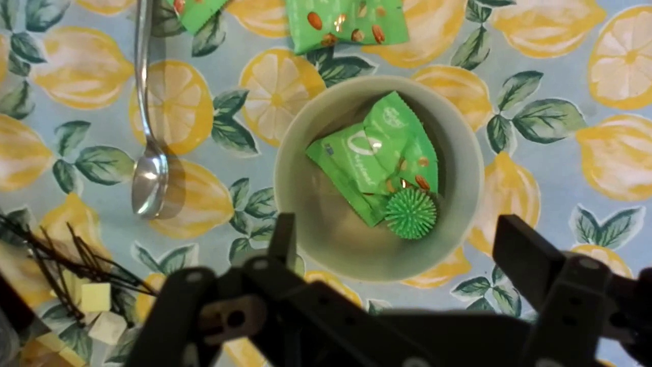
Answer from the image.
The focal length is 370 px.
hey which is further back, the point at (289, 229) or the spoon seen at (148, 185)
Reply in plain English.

It's the spoon seen at (148, 185).

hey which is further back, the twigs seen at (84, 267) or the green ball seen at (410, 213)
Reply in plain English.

It's the twigs.

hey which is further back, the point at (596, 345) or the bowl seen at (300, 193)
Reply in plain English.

It's the bowl seen at (300, 193).

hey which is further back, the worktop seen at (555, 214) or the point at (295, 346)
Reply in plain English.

It's the worktop seen at (555, 214).

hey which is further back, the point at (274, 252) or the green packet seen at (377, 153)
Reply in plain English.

It's the green packet seen at (377, 153).

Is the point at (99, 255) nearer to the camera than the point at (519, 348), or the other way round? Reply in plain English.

It looks like the point at (519, 348) is nearer.

